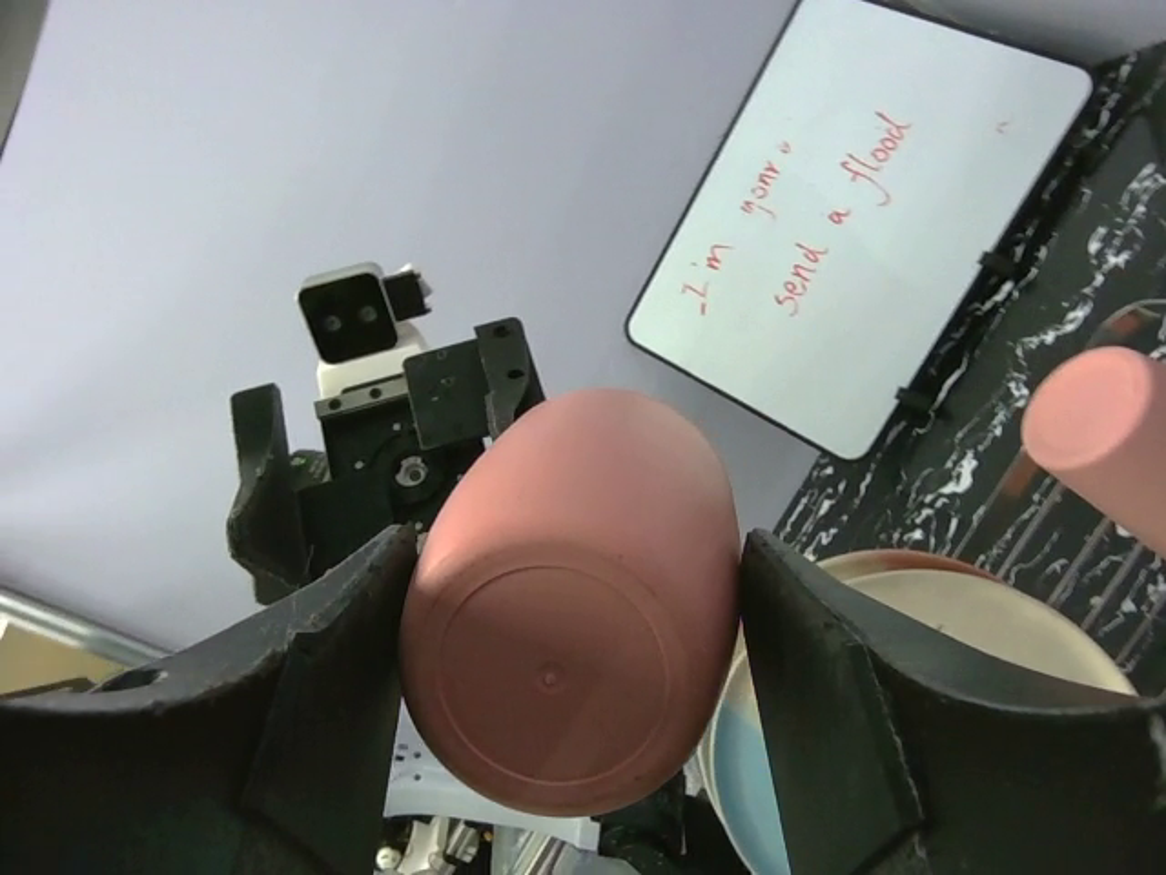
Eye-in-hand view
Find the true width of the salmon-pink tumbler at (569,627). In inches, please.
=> 2.2 in
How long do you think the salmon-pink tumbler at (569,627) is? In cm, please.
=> 9.4 cm
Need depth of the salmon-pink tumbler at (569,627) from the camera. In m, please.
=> 0.114 m
